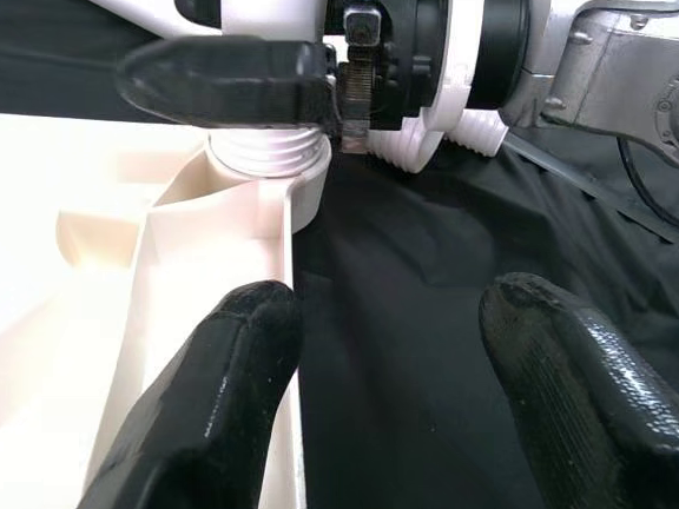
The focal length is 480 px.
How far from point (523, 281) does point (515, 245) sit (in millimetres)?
207

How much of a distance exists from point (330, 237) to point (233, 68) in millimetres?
136

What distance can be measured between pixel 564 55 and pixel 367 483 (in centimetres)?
16.7

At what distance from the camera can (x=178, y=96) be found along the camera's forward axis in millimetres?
137

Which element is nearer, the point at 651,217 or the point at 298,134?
the point at 298,134

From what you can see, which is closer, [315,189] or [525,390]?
[525,390]

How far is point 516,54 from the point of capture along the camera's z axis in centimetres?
15.6

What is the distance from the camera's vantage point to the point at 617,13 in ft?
0.485

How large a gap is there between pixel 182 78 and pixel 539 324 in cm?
11.2

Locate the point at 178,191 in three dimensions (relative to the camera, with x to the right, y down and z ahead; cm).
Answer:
(-7.2, -2.8, 21.6)

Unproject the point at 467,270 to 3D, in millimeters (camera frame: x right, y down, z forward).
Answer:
(71, 9, 265)

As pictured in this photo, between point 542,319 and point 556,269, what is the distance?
0.725ft

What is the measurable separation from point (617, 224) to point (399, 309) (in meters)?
0.169

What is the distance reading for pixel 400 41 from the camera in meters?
0.147

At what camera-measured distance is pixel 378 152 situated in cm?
28.5

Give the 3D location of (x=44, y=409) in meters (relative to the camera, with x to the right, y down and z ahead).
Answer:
(-0.105, 0.055, 0.170)

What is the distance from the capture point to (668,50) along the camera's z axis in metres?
0.148

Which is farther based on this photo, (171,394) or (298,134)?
(298,134)

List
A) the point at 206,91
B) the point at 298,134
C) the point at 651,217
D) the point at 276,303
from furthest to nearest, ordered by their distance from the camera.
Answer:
the point at 651,217
the point at 298,134
the point at 206,91
the point at 276,303

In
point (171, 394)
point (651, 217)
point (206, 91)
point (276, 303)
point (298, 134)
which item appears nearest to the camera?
point (171, 394)

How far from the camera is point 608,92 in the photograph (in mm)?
161

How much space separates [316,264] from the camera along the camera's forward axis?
24.8 cm

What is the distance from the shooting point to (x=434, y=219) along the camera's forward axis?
0.917ft
